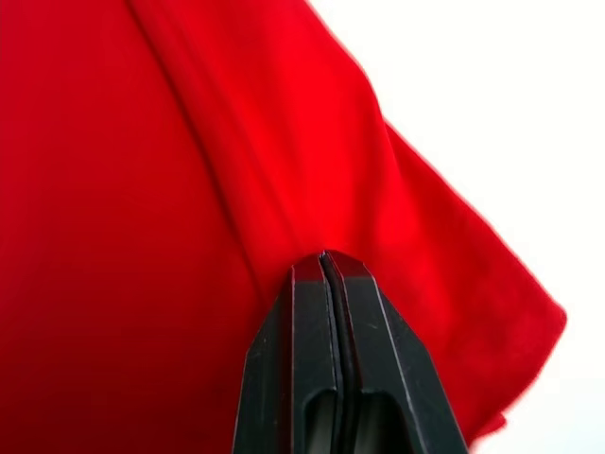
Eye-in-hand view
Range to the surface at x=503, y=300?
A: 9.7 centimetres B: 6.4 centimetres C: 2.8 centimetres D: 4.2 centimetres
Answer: A
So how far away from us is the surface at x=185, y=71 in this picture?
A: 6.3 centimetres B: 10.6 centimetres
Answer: B
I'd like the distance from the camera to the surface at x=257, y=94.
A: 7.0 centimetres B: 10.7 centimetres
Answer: B
